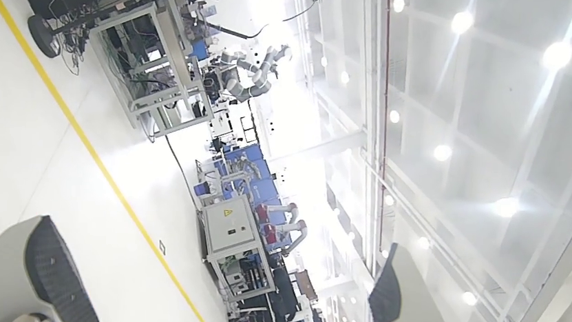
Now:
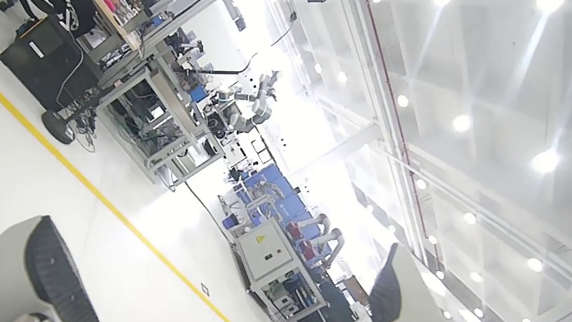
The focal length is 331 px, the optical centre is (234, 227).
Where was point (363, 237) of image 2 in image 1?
[324, 237]
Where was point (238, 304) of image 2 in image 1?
[191, 270]
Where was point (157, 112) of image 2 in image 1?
[154, 54]
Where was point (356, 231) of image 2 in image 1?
[318, 229]
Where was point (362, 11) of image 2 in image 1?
[380, 16]
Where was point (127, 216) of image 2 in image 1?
[99, 154]
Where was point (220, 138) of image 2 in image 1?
[212, 101]
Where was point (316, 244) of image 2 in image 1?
[280, 231]
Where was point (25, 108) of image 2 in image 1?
[12, 6]
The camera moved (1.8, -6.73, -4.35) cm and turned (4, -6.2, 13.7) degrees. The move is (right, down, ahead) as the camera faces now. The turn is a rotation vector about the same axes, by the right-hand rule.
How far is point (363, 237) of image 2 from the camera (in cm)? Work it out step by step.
In image 1: (324, 237)
Lens distortion: small
Corrected for the turn = (324, 237) rotated by (-4, 6.2, -13.7) degrees = (366, 234)
Parallax in x = 366 − 363 = 3 px, too small to triangulate
Depth ≈ 696.7 cm
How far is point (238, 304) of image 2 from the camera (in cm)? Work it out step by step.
In image 1: (191, 270)
Lens distortion: small
Corrected for the turn = (191, 270) rotated by (-4, 6.2, -13.7) degrees = (241, 298)
Parallax in y = 298 − 304 = -6 px, too small to triangulate
Depth ≈ 408.4 cm
